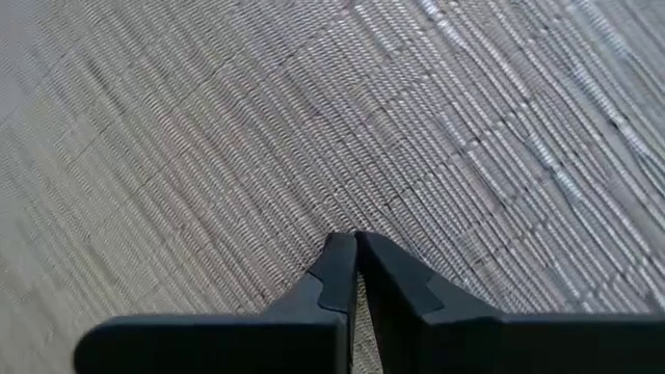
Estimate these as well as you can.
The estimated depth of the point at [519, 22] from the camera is 3.6 inches.
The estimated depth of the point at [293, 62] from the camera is 4.1 inches.
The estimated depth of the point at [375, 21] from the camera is 3.9 inches.
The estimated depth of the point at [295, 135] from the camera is 4.2 inches.
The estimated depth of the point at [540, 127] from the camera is 3.7 inches.
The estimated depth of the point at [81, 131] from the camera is 4.6 inches.
